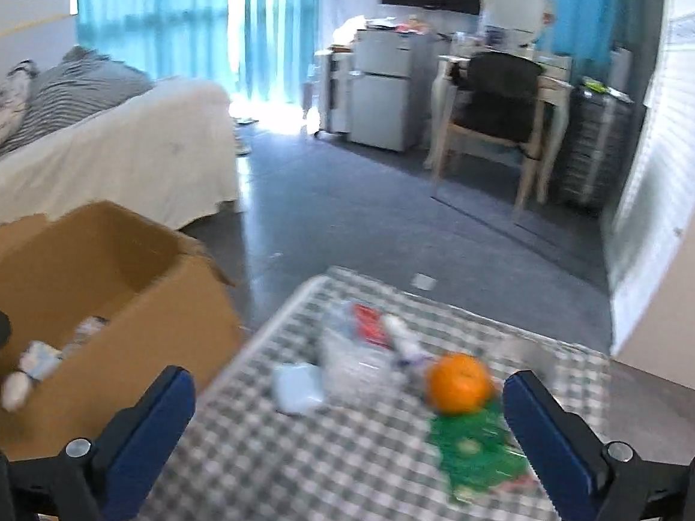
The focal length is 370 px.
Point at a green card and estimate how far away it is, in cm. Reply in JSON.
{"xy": [471, 449], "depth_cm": 26.8}
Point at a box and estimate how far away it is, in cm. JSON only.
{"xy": [99, 281], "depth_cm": 44.1}
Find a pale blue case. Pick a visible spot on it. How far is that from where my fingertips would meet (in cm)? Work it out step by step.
Where the fingertips would meet: at (353, 365), depth: about 12.9 cm
Pale blue case: at (297, 389), depth: about 31.3 cm
Forward = object depth - fingertip depth = 31.3 - 12.9 = 18.4 cm
Right of the fingertips: about -4.8 cm
Down from the fingertips: about 7.5 cm
Straight-line distance = sqrt(forward^2 + right^2 + down^2) = sqrt(18.4^2 + (-4.8)^2 + 7.5^2) = 20.4 cm
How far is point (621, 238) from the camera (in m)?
1.340
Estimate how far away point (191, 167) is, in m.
1.291
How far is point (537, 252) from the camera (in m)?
1.493
